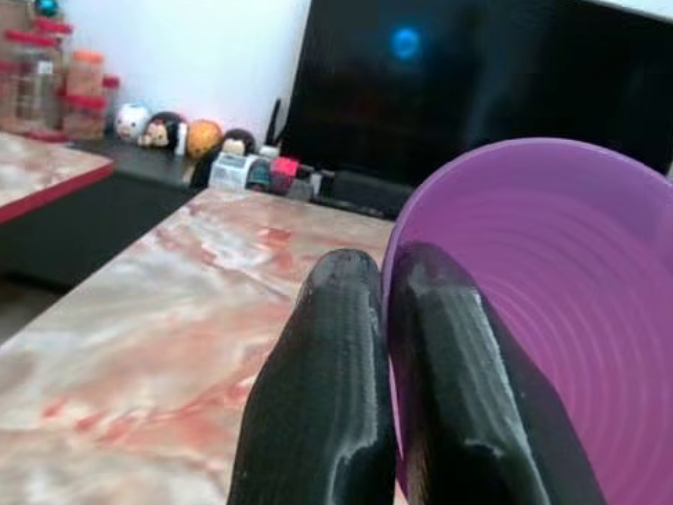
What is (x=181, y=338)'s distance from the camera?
426 mm

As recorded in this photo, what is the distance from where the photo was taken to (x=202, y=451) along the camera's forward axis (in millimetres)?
320

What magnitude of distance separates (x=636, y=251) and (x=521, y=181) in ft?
0.10

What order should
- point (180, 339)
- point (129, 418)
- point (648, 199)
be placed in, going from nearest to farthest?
point (648, 199) < point (129, 418) < point (180, 339)

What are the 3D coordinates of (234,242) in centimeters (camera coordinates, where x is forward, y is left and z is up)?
(63.6, 11.7, 1.1)

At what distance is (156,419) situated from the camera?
0.34 meters

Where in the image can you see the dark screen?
(487,62)

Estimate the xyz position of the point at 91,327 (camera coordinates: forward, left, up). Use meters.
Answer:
(0.414, 0.181, -0.055)

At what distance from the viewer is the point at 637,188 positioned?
0.379 feet

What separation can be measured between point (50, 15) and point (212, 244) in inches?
49.98

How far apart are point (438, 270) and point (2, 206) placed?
62.9 centimetres

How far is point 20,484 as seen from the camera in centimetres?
27.4

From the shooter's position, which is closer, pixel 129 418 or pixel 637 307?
pixel 637 307

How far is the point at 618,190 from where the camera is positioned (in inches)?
4.62

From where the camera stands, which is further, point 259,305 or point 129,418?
point 259,305

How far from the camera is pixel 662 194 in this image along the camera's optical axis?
11.4 centimetres

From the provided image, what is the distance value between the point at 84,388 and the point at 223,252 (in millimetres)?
268

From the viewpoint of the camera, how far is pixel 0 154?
77.5cm
